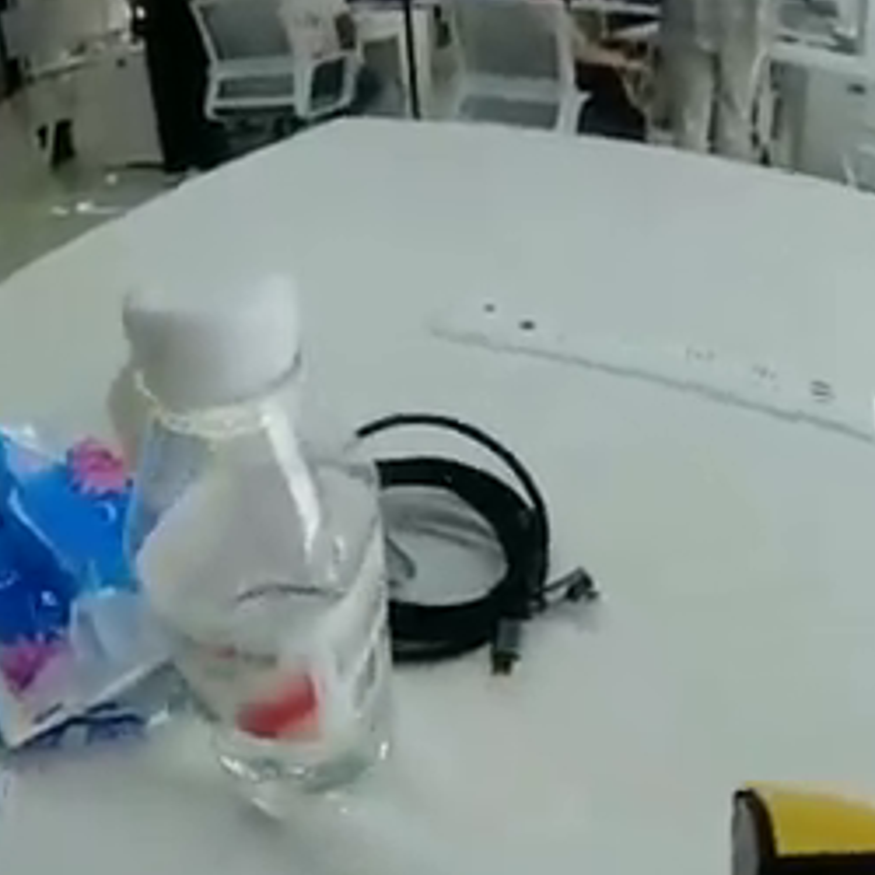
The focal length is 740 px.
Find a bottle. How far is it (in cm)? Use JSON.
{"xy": [257, 540], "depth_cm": 15.3}
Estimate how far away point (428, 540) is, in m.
0.311
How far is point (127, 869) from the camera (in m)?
0.206
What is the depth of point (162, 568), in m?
0.157
